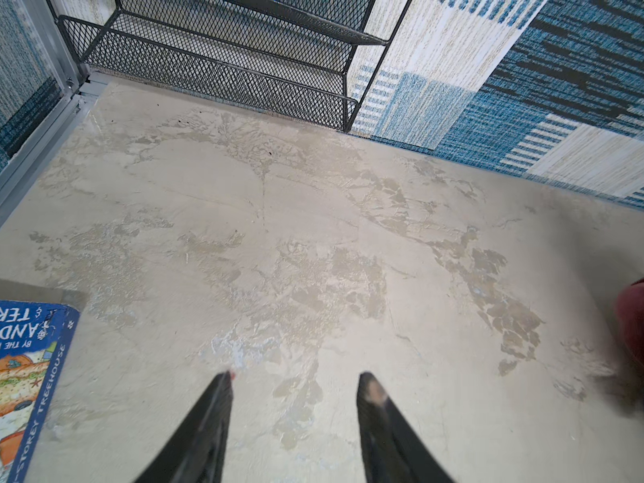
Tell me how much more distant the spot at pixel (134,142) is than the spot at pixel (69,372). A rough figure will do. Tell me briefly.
Something like 126 mm.
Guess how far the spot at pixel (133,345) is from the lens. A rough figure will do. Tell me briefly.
It's roughly 237 mm from the lens.
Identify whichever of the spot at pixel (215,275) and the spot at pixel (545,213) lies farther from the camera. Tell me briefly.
I think the spot at pixel (545,213).
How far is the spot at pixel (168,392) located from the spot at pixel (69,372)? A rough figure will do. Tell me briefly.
Roughly 84 mm.
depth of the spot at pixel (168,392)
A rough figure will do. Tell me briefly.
I'd estimate 231 mm.
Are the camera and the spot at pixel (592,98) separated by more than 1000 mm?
no
